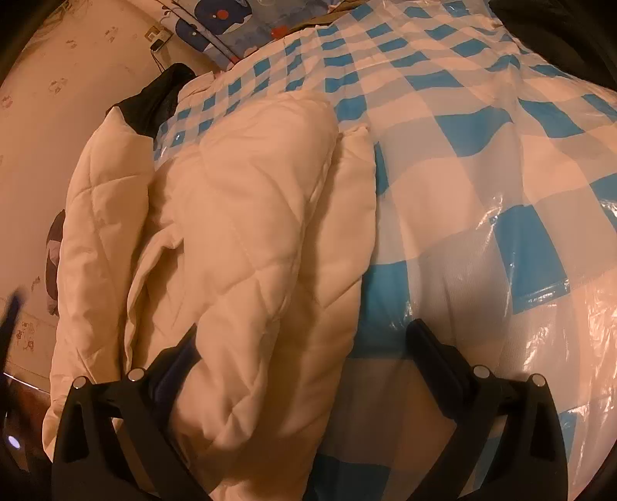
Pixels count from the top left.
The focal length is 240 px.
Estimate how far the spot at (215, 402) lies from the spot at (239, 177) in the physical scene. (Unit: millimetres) about 90 mm
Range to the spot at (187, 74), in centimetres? about 69.6 cm
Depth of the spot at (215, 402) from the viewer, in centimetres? about 6.3 cm
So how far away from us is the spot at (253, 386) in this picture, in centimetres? about 6.9 cm
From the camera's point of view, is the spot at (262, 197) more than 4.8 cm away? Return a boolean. true
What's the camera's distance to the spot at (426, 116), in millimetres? about 165 mm
